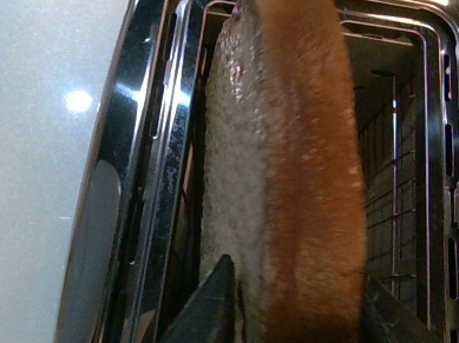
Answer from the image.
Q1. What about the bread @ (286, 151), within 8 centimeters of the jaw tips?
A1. yes

